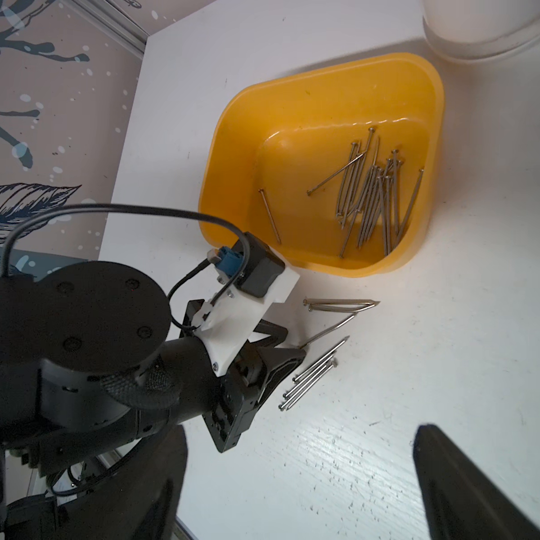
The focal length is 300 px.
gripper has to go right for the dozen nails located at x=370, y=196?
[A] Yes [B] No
A

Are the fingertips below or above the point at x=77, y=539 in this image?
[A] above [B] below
A

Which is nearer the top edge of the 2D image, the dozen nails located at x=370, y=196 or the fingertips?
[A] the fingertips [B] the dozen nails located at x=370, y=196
B

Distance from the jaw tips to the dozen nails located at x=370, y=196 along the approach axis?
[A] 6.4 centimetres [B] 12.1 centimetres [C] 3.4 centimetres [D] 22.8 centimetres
D

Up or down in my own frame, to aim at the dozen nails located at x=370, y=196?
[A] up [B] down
A

